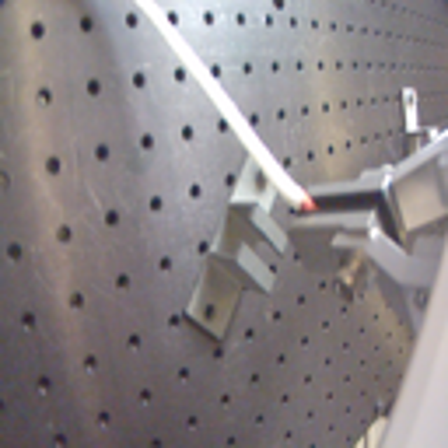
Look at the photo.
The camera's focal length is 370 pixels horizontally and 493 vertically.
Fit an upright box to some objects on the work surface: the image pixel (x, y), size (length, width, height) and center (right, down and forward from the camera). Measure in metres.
1. metal bracket: [232, 267], [0.080, 0.031, 0.029], [0.013, 0.011, 0.210] m

